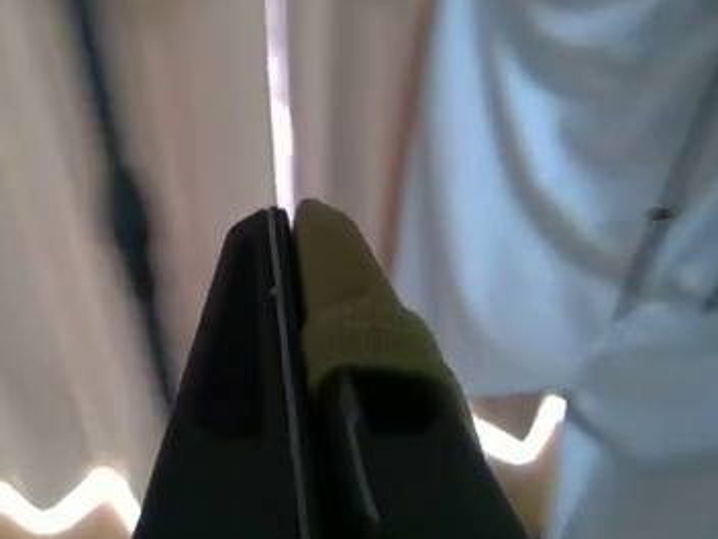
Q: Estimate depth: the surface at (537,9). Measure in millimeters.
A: roughly 490 mm
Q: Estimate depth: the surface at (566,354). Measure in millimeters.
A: roughly 585 mm
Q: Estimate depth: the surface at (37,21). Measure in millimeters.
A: roughly 480 mm
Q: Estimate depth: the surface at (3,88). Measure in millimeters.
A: roughly 494 mm
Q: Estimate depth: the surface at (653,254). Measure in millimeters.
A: roughly 486 mm
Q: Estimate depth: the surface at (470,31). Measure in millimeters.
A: roughly 559 mm
